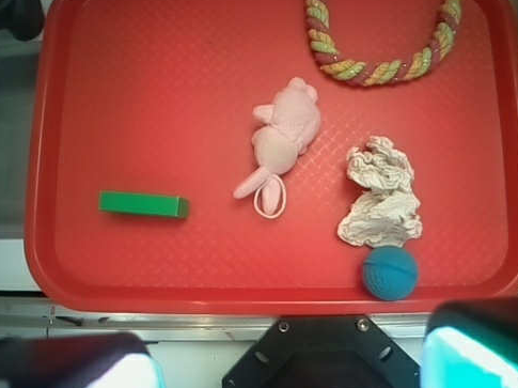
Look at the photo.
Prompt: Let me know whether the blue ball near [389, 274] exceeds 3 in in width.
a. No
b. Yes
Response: a

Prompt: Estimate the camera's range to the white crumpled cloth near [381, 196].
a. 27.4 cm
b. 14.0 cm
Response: a

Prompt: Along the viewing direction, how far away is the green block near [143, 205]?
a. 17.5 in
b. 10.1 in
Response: b

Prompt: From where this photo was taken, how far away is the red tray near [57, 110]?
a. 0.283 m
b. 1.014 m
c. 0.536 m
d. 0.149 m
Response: a

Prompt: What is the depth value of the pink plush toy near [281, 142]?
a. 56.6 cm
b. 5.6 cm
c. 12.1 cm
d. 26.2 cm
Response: d

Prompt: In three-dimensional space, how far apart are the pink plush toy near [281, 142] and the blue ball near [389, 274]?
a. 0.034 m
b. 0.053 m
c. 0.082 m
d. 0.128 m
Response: d

